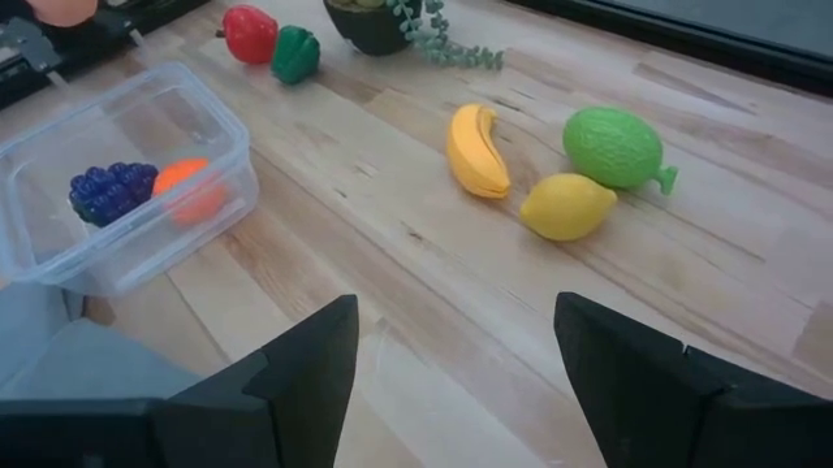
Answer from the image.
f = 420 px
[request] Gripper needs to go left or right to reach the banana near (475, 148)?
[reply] Right
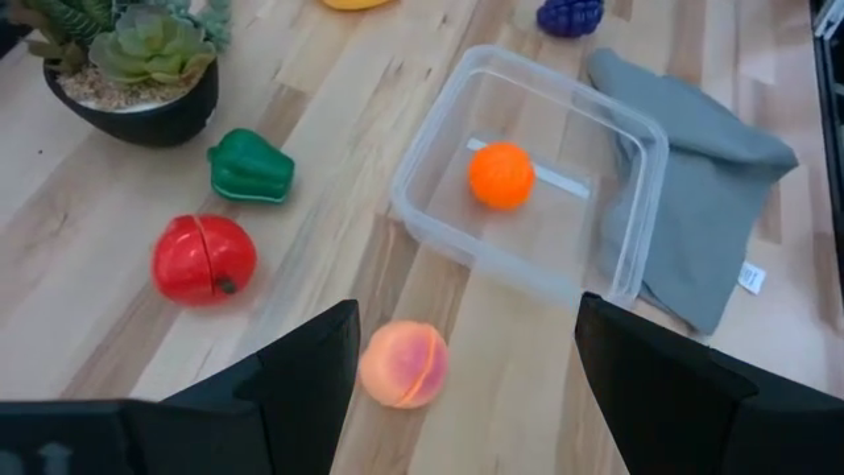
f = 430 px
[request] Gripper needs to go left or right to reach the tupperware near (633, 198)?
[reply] Right
